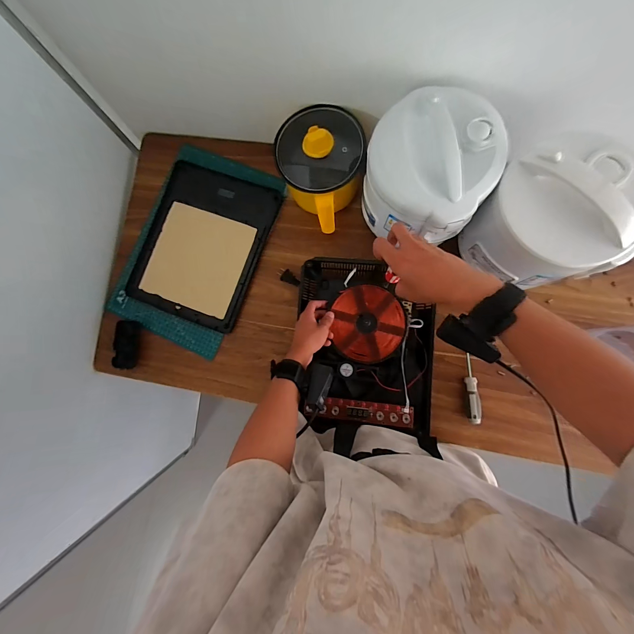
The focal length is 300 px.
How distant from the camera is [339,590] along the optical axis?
0.191 m

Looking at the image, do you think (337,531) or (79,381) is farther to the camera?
(79,381)

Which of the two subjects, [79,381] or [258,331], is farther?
[79,381]

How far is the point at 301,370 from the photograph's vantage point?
474 millimetres

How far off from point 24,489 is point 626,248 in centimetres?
120.1

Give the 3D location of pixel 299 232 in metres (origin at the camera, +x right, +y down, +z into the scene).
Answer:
(-0.040, -0.194, 0.675)

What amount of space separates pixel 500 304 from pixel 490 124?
29.3 cm

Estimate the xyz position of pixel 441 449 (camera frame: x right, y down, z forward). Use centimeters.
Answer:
(21.4, 22.7, 50.5)

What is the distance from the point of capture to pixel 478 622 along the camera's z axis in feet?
0.630

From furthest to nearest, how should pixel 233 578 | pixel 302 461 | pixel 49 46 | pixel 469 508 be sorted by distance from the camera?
pixel 49 46 → pixel 302 461 → pixel 469 508 → pixel 233 578

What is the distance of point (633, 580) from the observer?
0.666 ft

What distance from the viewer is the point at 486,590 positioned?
0.210m

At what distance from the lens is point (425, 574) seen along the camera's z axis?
0.747ft

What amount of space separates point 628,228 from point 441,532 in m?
0.466

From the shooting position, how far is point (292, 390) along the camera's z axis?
451 mm

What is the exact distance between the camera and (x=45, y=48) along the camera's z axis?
509 mm

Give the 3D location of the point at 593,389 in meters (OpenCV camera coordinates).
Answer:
(0.252, 0.066, 0.270)

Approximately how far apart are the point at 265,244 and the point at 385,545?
0.585 meters

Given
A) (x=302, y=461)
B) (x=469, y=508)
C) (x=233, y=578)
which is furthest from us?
(x=302, y=461)

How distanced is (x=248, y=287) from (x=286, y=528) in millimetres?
493

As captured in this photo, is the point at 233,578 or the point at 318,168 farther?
the point at 318,168

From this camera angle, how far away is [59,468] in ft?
2.471

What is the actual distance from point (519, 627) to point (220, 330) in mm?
606
